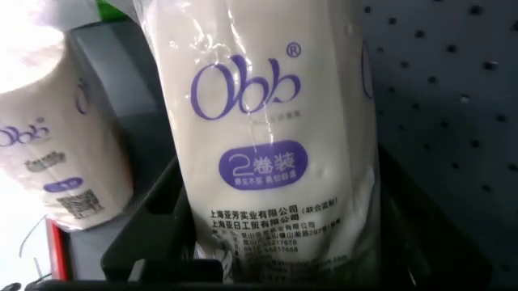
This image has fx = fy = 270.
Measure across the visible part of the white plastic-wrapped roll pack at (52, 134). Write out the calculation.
Real span ~ 17.4 cm
Opposite edges: (18, 23), (82, 228)
Span in the image = sqrt((82 - 18)**2 + (228 - 23)**2) = 215 px
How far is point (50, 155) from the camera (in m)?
0.18
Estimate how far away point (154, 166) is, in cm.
29.8
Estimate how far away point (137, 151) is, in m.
0.32
